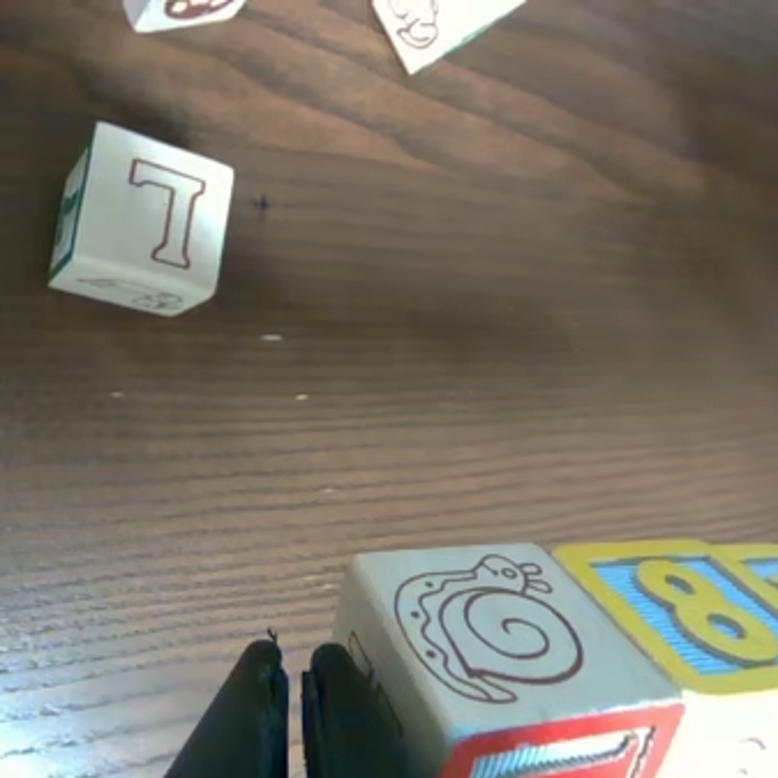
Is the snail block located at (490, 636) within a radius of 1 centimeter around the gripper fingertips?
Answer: no
